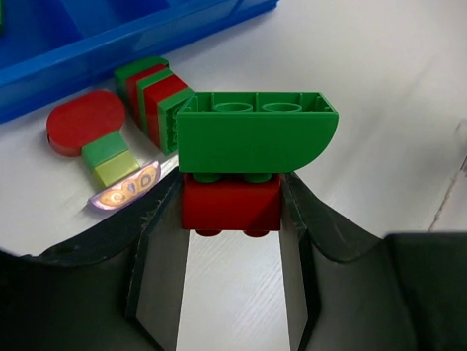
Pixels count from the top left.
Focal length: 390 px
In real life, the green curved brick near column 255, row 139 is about 5 centimetres long.
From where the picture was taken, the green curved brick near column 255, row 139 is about 12 centimetres away.
